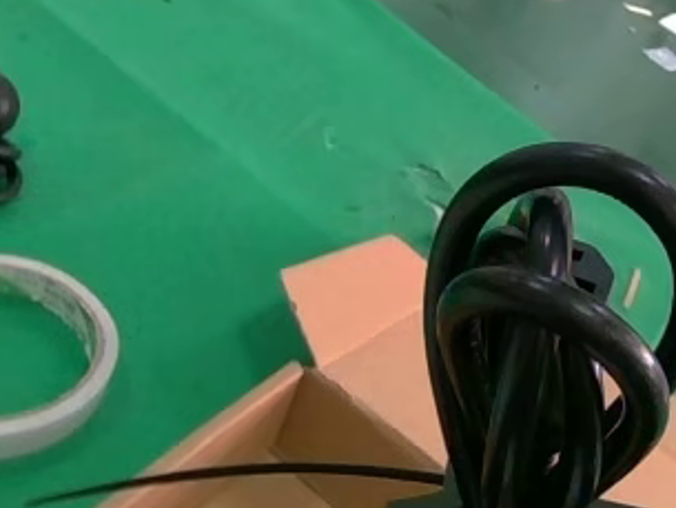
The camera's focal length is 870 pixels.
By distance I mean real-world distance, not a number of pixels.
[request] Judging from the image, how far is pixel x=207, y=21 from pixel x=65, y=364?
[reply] 0.324 m
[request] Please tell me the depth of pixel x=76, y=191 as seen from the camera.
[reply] 0.461 m
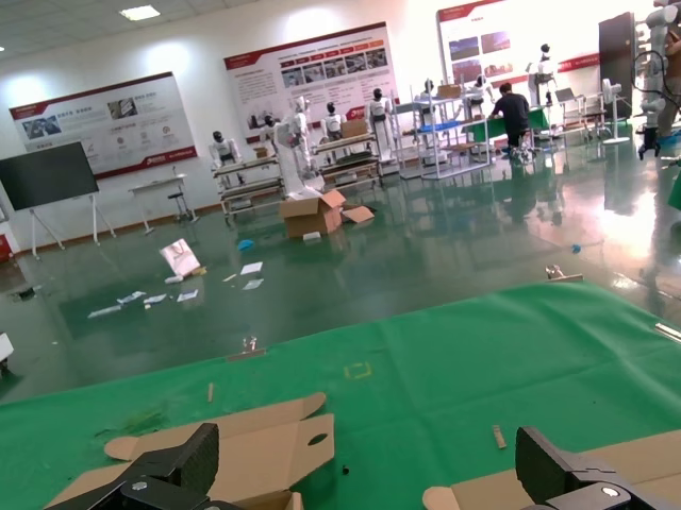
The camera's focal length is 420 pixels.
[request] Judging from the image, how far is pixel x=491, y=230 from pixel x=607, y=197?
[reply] 1.191 m
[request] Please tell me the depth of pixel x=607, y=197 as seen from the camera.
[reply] 3.723 m
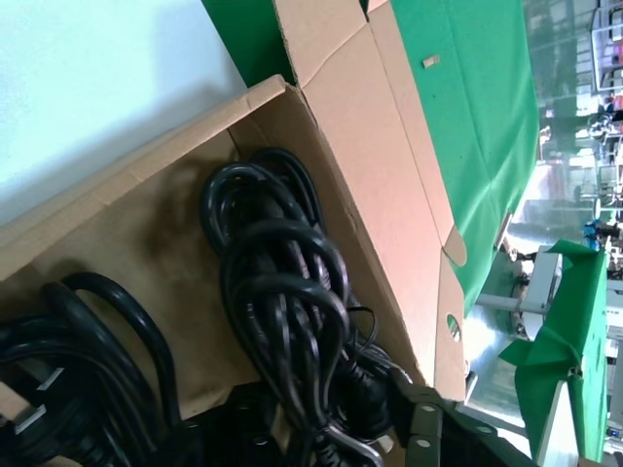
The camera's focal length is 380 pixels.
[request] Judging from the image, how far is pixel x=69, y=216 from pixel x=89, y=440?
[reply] 0.083 m
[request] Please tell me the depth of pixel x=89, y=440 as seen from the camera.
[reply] 0.133 m
